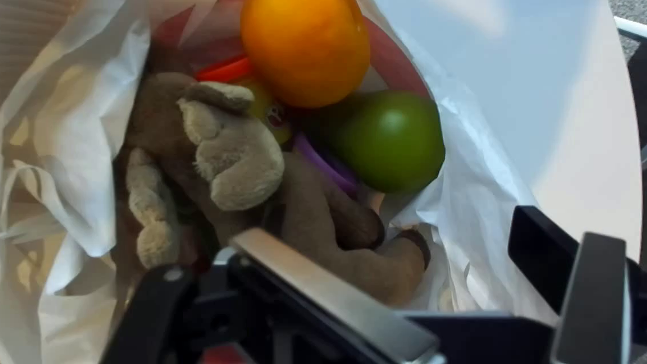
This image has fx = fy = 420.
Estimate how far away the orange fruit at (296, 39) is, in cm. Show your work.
Physical span ≈ 6.2 cm
Opposite edges: (249, 62), (360, 9)
Apparent span = √((360 - 249)² + (62 - 9)²) = 123 px
Depth = focal length · physical span / apparent span = 420 · 6.2 / 123 = 21.2 cm
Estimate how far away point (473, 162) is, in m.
0.207
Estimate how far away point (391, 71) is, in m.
0.270
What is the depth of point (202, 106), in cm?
19.4
